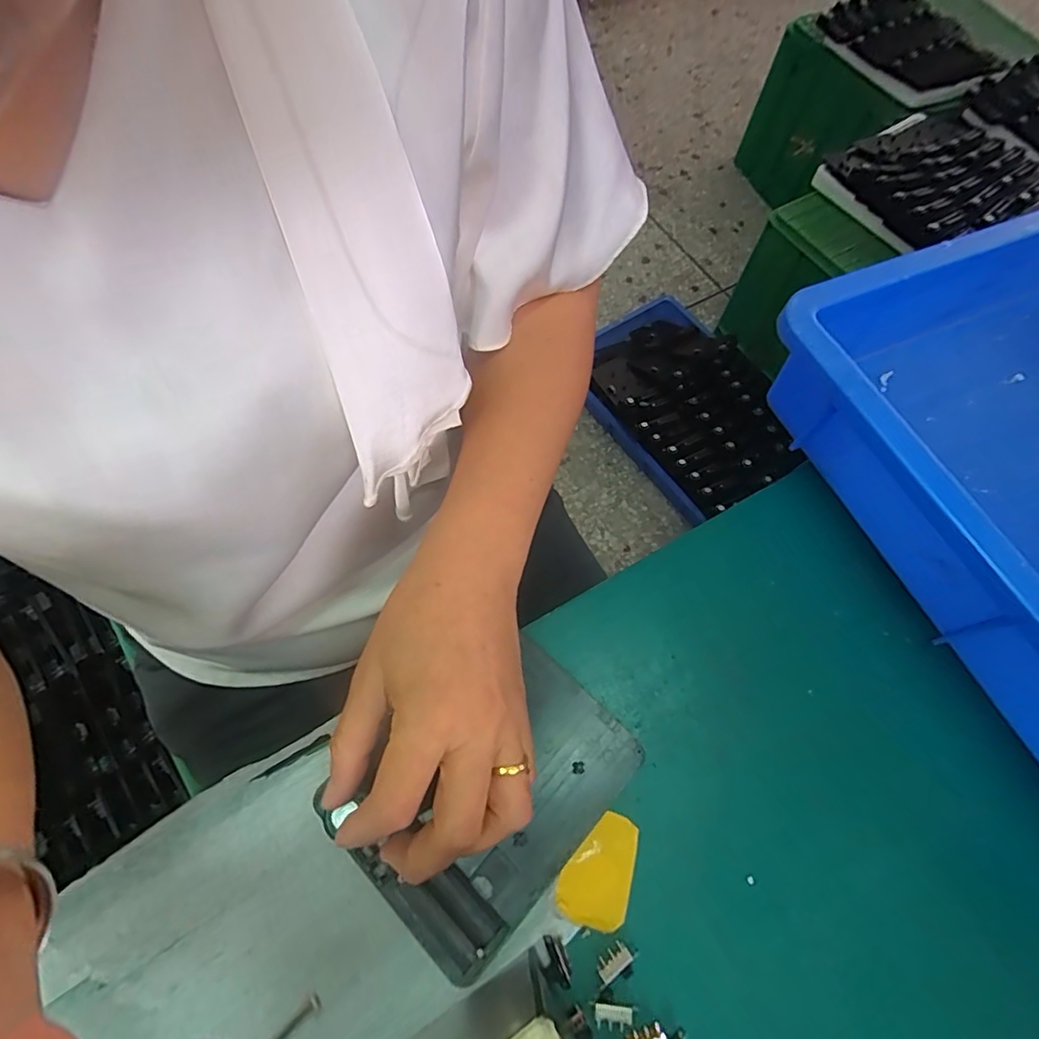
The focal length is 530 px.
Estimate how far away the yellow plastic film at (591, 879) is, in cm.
25.8
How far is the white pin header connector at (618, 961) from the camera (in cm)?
24.0
